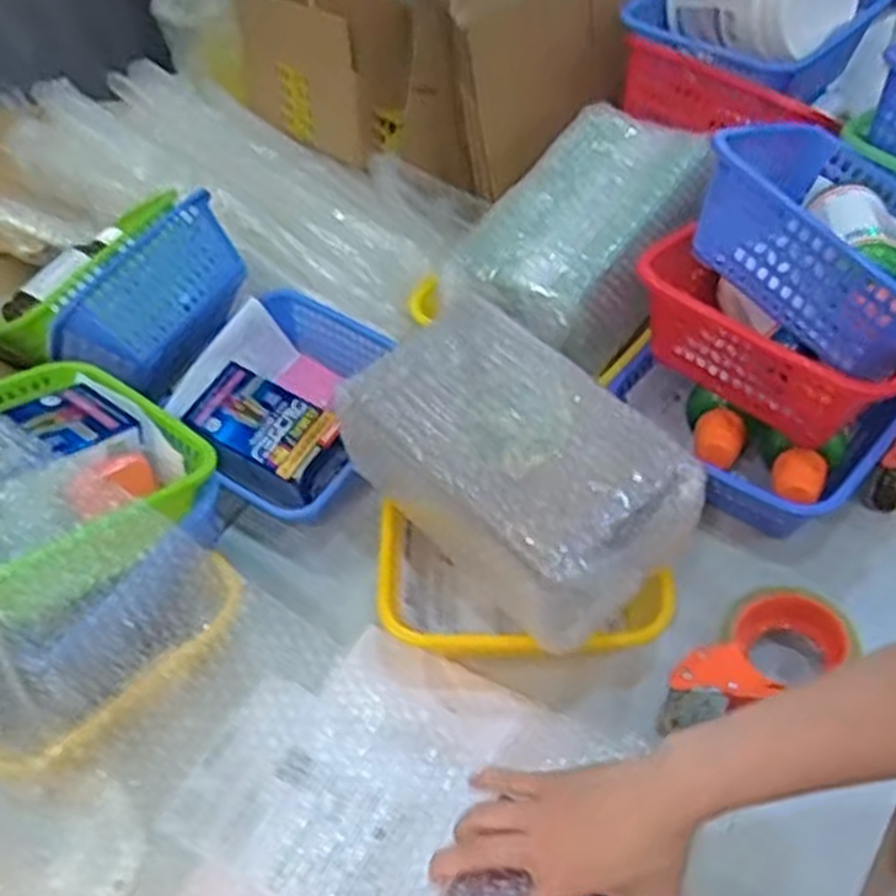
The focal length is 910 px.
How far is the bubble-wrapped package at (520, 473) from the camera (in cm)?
66.9
